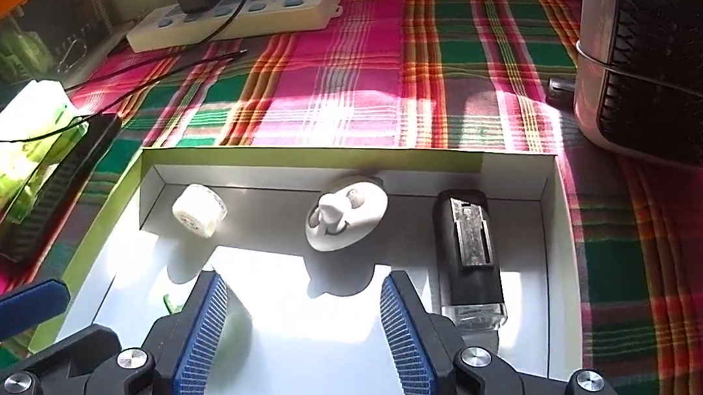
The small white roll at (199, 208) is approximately 1.1 in in width.
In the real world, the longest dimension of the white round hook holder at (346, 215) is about 1.7 in.
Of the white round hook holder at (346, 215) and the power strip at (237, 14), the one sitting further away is the power strip.
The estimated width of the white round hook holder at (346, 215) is 1.0 in.
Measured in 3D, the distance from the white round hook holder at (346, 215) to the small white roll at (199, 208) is 3.2 in.
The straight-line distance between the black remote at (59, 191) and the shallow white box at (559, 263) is 13.5 in.
